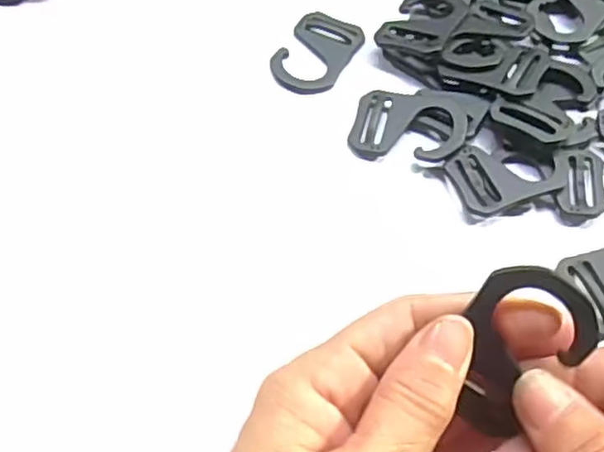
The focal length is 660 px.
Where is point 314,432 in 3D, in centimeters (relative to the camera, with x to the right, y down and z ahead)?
(0.3, 5.2, 16.5)

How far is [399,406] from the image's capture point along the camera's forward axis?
6.41 inches

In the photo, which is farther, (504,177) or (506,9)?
(506,9)

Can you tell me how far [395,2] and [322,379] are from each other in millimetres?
231

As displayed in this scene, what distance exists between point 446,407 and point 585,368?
0.147ft

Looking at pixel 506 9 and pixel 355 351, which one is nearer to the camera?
pixel 355 351

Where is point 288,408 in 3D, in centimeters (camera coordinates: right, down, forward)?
(-0.3, 4.6, 16.7)

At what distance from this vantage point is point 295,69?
1.051 ft

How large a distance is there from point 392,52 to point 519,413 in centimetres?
19.6

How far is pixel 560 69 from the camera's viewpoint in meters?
0.302

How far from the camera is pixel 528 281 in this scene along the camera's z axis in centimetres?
17.4

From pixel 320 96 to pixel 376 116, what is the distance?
0.032 meters

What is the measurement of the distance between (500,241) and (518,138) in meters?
0.050

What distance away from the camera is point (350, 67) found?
0.320 m

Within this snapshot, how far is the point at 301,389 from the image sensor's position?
0.170 m

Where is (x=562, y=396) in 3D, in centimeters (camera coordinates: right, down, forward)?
(6.9, 4.5, 17.4)

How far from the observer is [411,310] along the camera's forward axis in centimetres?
18.4

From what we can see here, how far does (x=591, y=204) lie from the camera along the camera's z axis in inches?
10.86

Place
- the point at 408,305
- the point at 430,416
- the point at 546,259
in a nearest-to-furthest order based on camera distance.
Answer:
1. the point at 430,416
2. the point at 408,305
3. the point at 546,259

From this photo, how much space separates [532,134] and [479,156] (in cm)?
2.4

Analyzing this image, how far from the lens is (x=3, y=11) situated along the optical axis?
352mm

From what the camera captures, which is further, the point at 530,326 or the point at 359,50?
the point at 359,50

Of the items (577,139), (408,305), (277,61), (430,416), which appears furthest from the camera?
(277,61)
